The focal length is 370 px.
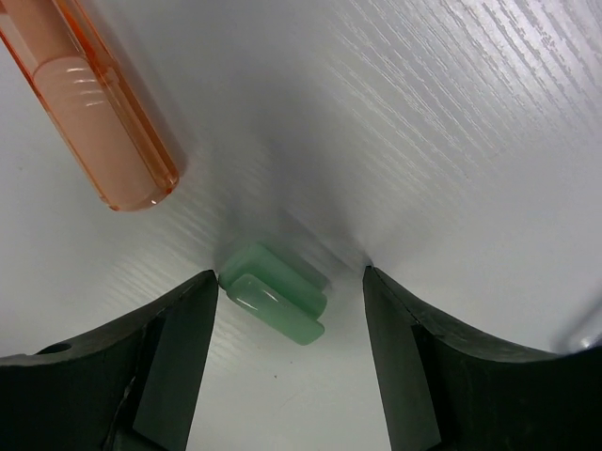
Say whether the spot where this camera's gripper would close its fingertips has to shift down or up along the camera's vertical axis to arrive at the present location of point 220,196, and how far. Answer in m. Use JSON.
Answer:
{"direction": "up", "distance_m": 0.031}

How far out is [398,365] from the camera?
0.097m

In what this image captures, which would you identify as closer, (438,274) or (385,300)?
(385,300)

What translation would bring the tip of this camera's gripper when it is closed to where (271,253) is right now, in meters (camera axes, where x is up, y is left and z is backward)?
(0.009, 0.007, 0.001)

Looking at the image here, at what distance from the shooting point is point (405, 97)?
4.49 inches

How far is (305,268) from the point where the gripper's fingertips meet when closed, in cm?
0.7

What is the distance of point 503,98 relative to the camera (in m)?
0.112

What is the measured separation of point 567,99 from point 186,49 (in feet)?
0.381

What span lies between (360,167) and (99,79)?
8.4cm

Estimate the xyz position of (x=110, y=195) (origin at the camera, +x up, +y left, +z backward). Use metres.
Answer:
(0.011, 0.064, -0.123)

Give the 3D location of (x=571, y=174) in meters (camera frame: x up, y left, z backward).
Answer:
(0.018, -0.091, -0.124)

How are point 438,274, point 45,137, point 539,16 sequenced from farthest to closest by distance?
point 438,274 > point 45,137 > point 539,16

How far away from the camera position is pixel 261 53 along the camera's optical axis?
0.110 metres

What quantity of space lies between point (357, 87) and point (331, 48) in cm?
1.4

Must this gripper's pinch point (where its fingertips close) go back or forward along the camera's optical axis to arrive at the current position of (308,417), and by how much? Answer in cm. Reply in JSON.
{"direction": "forward", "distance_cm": 6.0}

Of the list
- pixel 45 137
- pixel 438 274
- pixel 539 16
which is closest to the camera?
pixel 539 16

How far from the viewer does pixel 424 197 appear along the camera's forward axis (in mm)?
132

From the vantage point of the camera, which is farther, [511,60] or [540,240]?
[540,240]

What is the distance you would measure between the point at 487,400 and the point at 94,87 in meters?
0.121

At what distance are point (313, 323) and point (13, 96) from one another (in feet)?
0.429

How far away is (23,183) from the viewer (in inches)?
5.43

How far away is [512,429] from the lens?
0.164 feet

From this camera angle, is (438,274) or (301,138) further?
(438,274)

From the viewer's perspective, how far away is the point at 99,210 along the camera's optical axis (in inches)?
5.62

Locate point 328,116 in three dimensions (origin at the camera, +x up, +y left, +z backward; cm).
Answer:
(3.6, -0.8, -11.9)

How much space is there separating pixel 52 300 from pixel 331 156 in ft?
0.479

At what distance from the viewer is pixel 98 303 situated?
170mm
